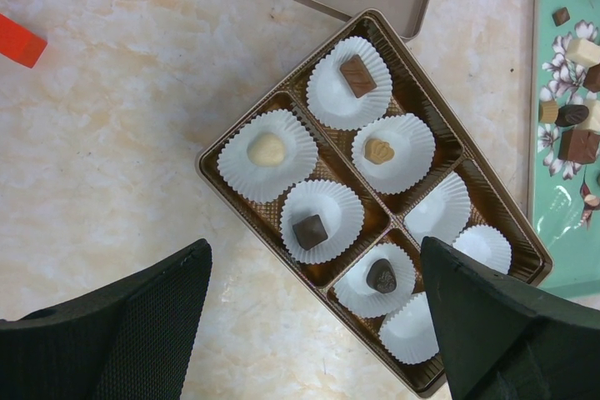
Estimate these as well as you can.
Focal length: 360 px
Input: If the brown square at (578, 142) tows the red block at (7, 37) behind it, which way is the pair heading in the image, left or right? Format: JSON
Output: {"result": "right"}
Input: If I flick the brown square sideways toward whichever left-or-right border of the image is closest, does it go right or left? Format: JSON
Output: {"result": "right"}
Input: Towing the red block at (7, 37) and the brown square away from the lens together, is the red block at (7, 37) the trailing one? Format: JSON
Output: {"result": "yes"}
Input: Reading the image from its top edge downward, does the red block at (7, 37) come before the brown square? Format: JSON
Output: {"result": "yes"}
Input: To line up the gripper with the red block at (7, 37), which way, right or left, should the gripper be moved in the camera's view? Format: JSON
Output: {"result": "left"}
Input: If the photo is revealed on screen with a downward wipe, which of the brown square or the red block at (7, 37) shows up first? Format: JSON
Output: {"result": "the red block"}
